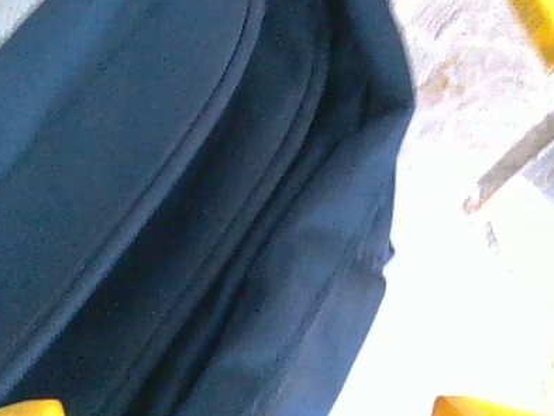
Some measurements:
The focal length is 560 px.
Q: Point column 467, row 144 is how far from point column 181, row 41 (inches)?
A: 5.1 inches.
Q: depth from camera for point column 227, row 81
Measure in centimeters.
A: 14.1 centimeters.
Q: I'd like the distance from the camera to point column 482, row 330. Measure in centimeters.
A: 22.1 centimeters.
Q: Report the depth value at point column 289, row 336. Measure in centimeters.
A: 13.9 centimeters.
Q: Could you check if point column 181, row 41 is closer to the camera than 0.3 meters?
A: Yes.
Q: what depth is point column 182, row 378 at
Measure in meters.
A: 0.140 meters.
